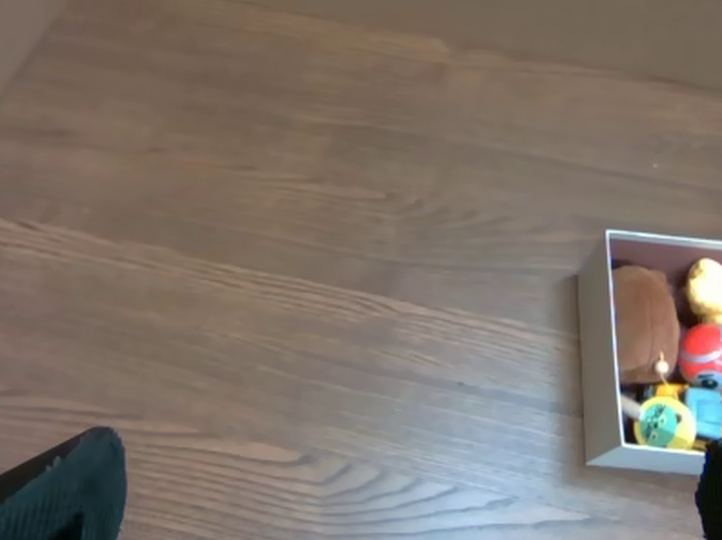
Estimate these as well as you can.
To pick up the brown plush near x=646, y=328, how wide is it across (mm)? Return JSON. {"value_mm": 53}
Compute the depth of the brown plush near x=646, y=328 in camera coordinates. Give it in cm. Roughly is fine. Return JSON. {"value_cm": 50}
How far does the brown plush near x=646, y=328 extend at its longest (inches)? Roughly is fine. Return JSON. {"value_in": 4}
